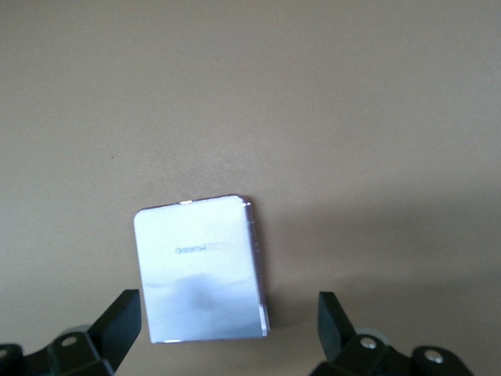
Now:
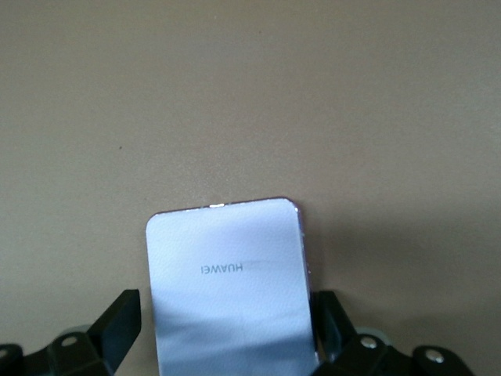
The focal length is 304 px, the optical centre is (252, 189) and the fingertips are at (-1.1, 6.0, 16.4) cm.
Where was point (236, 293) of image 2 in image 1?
[201, 267]
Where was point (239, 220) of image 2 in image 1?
[201, 213]
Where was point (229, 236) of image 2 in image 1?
[195, 225]
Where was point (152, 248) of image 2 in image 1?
[139, 236]
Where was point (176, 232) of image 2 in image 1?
[156, 223]
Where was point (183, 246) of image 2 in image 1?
[162, 233]
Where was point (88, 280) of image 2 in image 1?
[93, 262]
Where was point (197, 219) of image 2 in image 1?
[171, 213]
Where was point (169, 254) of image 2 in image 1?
[152, 240]
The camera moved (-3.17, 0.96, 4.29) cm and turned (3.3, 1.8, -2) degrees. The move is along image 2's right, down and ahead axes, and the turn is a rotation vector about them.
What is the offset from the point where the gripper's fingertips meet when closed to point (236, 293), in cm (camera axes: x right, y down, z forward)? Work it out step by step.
Match in image 1: (201, 267)
Lens distortion: small
Without the rotation = (201, 267) rotated by (-3.3, -1.8, 2) degrees = (187, 284)
Disparity in x = 187 - 236 = -49 px
Pixels from centre = 187 - 252 = -65 px
Depth = (focal length × move right - pixels from centre × move ahead) / disparity = (304 × (-3.17) - (-65) × 4.29) / (-49) = (-963.68 - (-278.85)) / (-49) = -684.83 / (-49) = 14.0 cm
Right of the camera = (x - centre x) × depth / focal length = (236 - 252) × 14.0 / 304 = -0.7 cm
Down from the camera = (y - centre y) × depth / focal length = (293 - 189) × 14.0 / 304 = 4.8 cm
Offset = (right, down, depth) - fingertips = (-0.7, 4.8, 14.0) - (-1.1, 6.0, 16.4) = (0.4, -1.2, -2.4) cm
Between the fingers? maybe
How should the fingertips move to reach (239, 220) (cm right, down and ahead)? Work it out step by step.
Match in image 1: (201, 213)
Lens distortion: small
Without the rotation = (201, 213) rotated by (-3.3, -1.8, 2) degrees = (190, 229)
Disparity in x = 190 - 239 = -49 px
Pixels from centre = 190 - 252 = -62 px
Depth = (focal length × move right - pixels from centre × move ahead) / disparity = (304 × (-3.17) - (-62) × 4.29) / (-49) = (-963.68 - (-265.98)) / (-49) = -697.7 / (-49) = 14.2 cm
Right of the camera = (x - centre x) × depth / focal length = (239 - 252) × 14.2 / 304 = -0.6 cm
Down from the camera = (y - centre y) × depth / focal length = (220 - 189) × 14.2 / 304 = 1.4 cm
Offset = (right, down, depth) - fingertips = (-0.6, 1.4, 14.2) - (-1.1, 6.0, 16.4) = (0.5, -4.6, -2.2) cm
Between the fingers? no
